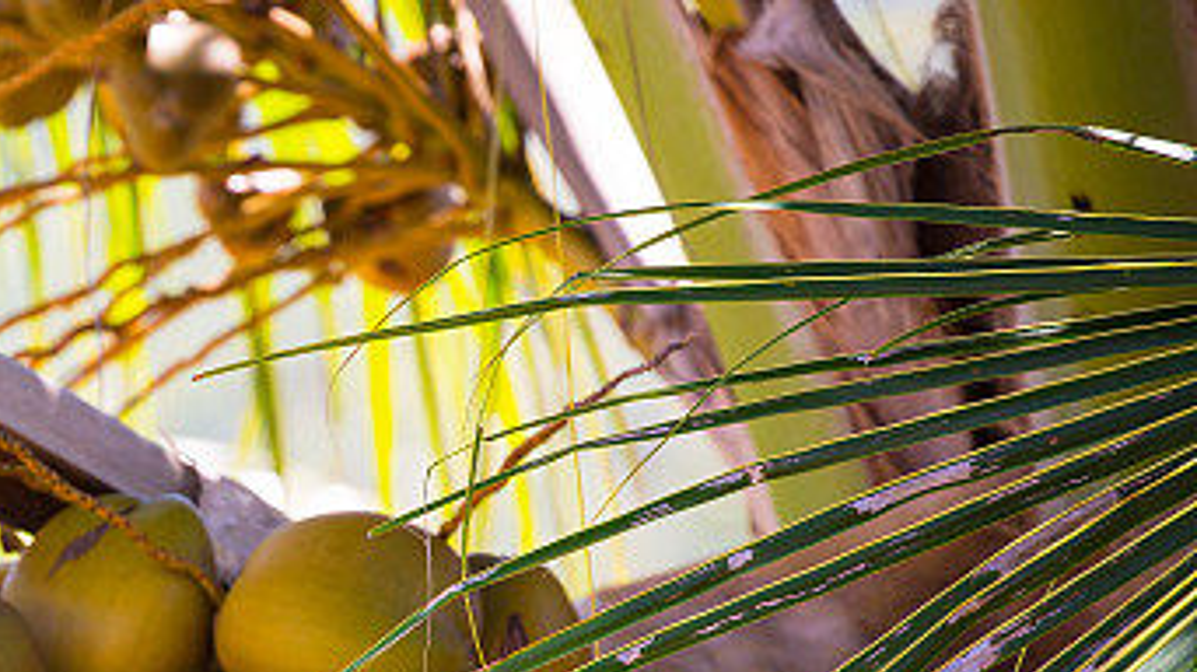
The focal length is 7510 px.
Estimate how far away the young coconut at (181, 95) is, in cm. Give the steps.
Edge pixels: (173, 15), (173, 173)
Physical size ~ 13.4 cm
Size in pixels = 173 - 15 = 158 px
Depth = focal length * physical size / size in pixels = 7510 * 13.4 / 158 = 636.9 cm
